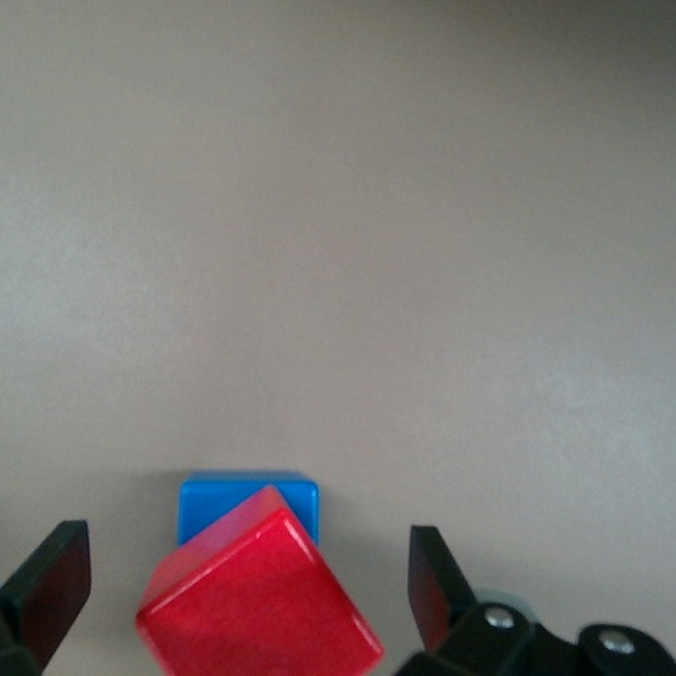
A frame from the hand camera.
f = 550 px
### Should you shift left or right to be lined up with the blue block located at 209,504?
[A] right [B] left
[B] left

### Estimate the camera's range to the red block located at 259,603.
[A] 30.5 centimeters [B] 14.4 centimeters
[B] 14.4 centimeters

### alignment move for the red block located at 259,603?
right by 0.2 centimeters, then down by 0.8 centimeters

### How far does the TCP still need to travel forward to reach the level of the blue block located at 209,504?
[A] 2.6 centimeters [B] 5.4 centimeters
[A] 2.6 centimeters

